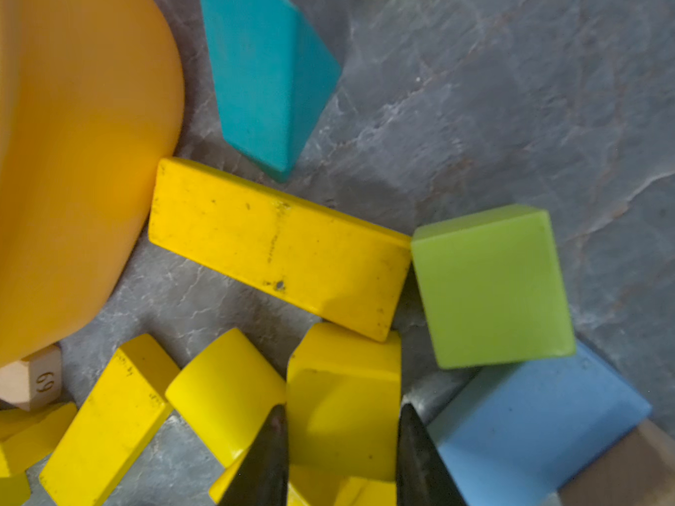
Input: Given 10 cm, is the green cube at [492, 285] nearer the camera than that? True or false?
Output: true
Input: If I drew a straight line from the light blue block at [528, 422] to the green cube at [492, 285], how long would it be? Reply in plain English.
Output: ~4.3 cm
Input: What depth would a depth sensor at the camera report for the spot at pixel [632, 138]? Reply in plain English.
Output: Estimated at 8.7 cm.
Input: Compute the norm of the vector from the spot at pixel [92, 418] to the teal wedge at [266, 67]. Reply in plain English.
Output: Around 15.0 cm.
Input: What's the depth of the teal wedge at [266, 67] in this frame? Reply in plain English.
Output: Close to 8.3 cm.
Input: Let me check the distance from the spot at pixel [69, 261] to the spot at pixel [278, 419]. Reply in plain English.
Output: Looks like 7.9 cm.
Input: Checking: how far is the light blue block at [528, 422] from my camera right now? Reply in plain English.
Output: Estimated at 9.2 cm.
Input: Of the spot at pixel [92, 418] and the spot at pixel [278, 419], is the latter farther from the camera? True or false?
Output: false
